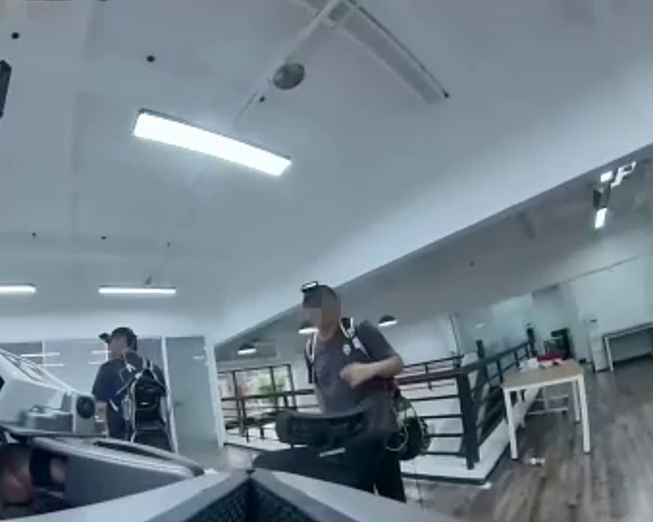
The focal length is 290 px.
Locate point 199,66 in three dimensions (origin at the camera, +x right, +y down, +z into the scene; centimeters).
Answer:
(-94.0, -166.1, 211.5)

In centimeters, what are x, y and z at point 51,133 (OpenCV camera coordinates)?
(-244.7, -137.9, 194.6)

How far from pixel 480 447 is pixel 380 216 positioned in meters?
2.611

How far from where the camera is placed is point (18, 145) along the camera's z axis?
5.999ft

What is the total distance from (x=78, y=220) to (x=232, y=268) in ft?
9.098

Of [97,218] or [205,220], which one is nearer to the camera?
[97,218]

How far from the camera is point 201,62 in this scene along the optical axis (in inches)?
82.31

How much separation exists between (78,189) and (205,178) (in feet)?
5.064

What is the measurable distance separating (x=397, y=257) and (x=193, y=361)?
4156 millimetres

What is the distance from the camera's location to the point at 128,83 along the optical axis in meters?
1.966

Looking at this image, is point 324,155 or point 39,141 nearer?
point 39,141

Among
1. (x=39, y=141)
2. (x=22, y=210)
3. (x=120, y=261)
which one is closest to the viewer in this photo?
(x=39, y=141)

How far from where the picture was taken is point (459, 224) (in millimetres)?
2579

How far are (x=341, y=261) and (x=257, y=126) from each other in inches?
67.81

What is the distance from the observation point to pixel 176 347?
185.49 inches

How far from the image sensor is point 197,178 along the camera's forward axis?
3.272m

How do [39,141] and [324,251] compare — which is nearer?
[39,141]

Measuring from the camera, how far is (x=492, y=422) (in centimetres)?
277.7

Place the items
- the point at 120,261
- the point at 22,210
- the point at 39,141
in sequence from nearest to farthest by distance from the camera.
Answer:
the point at 39,141 < the point at 22,210 < the point at 120,261

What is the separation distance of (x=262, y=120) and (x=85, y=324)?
4.233 meters

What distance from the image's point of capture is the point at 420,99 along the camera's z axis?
282.0 cm

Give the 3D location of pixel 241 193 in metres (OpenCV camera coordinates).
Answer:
(-1.083, -0.920, 3.768)

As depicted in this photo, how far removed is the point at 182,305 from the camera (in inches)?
200.11
